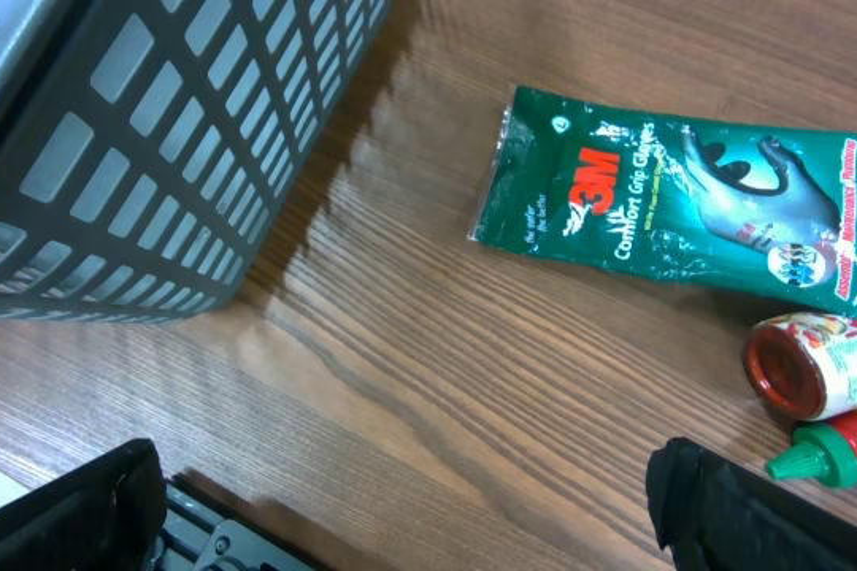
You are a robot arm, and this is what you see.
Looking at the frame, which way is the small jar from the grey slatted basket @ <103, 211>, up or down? down
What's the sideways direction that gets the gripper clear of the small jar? left
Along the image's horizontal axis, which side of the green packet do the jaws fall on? left
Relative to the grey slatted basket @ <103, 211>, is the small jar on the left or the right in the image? right
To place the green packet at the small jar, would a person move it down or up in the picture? down
